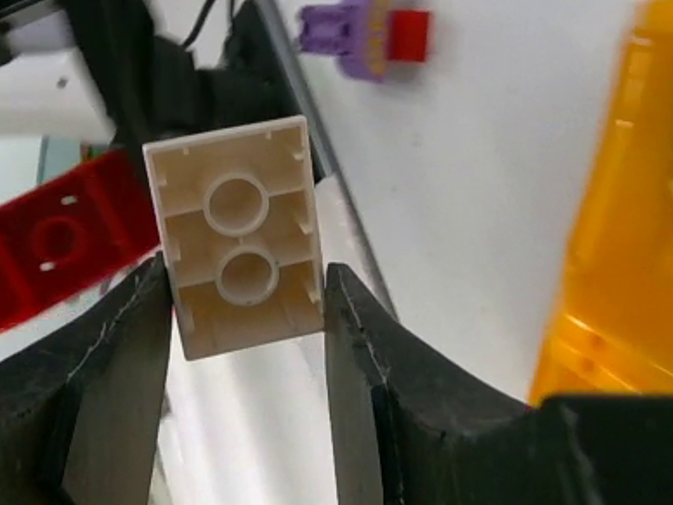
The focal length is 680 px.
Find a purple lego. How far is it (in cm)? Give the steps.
Pixel: (347, 30)
Edge pixels: (303, 28), (388, 33)
Size in the image = √((388 − 303)² + (33 − 28)²) = 85 px
Actual size ≈ 5.4 cm
Depth = focal length × actual size ÷ size in the image = 680 × 5.4 ÷ 85 = 43.2 cm
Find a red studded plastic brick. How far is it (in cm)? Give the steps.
Pixel: (30, 252)
Edge pixels: (26, 192), (76, 292)
Size in the image = √((76 − 26)² + (292 − 192)²) = 112 px
Actual size ≈ 3.1 cm
Depth = focal length × actual size ÷ size in the image = 680 × 3.1 ÷ 112 = 18.8 cm
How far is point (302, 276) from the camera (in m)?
0.143
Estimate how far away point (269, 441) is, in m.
0.660
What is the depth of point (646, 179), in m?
0.272
